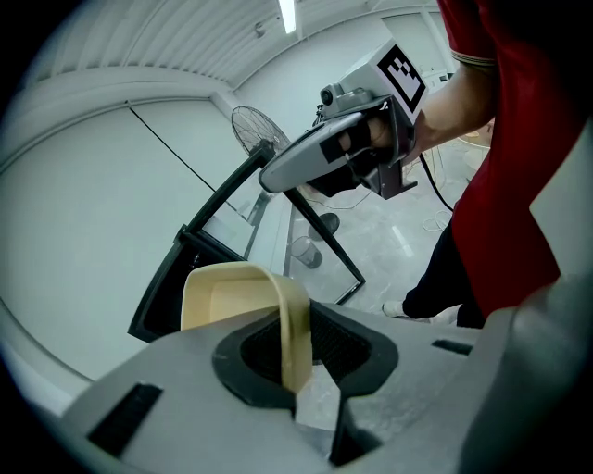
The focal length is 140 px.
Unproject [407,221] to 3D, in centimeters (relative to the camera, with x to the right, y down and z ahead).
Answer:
(99.2, -12.9, 105.8)

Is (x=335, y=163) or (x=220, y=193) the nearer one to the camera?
(x=335, y=163)

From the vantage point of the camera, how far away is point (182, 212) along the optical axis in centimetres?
107.5

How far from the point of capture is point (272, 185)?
143mm

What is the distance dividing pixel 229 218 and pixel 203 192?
4.066ft

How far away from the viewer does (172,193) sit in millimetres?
1023

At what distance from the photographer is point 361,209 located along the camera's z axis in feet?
4.931

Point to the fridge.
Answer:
(167, 287)

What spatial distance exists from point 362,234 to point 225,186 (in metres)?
1.264

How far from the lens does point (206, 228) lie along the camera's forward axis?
0.458m

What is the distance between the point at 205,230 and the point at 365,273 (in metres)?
1.128

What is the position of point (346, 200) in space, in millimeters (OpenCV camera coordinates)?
(663, -479, 1779)

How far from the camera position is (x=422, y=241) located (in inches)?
34.55

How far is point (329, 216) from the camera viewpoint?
1.772 m

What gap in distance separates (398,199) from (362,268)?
0.851m

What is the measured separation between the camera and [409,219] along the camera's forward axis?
3.462 feet

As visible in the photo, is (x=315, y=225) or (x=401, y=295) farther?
(x=401, y=295)

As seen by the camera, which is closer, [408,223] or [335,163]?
[335,163]
